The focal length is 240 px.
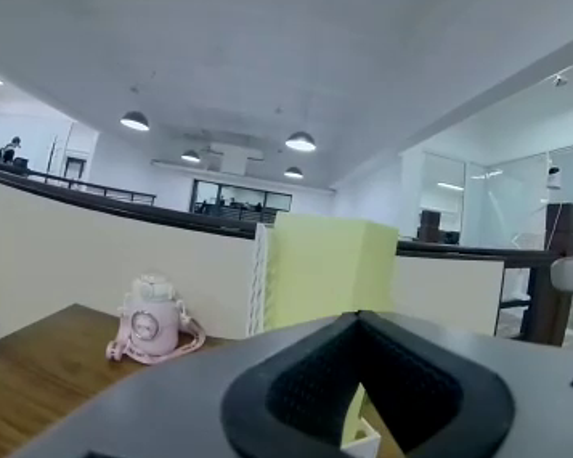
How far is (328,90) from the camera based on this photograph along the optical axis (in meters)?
3.824

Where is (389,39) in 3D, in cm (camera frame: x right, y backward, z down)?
(119.5, -231.8, -242.5)

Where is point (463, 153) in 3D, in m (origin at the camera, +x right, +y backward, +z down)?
(2.723, -2.990, -1.142)

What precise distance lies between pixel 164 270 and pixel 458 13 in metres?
2.934

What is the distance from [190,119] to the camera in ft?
19.690

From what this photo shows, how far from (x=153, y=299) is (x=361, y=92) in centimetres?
428.5

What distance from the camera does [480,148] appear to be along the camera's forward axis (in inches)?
113.37

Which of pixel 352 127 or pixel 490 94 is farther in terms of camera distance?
pixel 352 127

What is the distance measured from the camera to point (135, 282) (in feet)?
1.553

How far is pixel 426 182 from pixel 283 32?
3.012m

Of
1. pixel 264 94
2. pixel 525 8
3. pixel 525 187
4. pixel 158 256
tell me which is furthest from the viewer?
pixel 264 94

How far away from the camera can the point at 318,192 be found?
6688 mm

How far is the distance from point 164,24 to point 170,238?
4.041 m

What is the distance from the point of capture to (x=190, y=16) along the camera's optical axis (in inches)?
103.83

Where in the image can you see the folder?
(326, 270)

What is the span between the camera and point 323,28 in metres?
2.453

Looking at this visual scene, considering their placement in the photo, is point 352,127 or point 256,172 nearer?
point 352,127

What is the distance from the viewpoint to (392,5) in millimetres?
1803
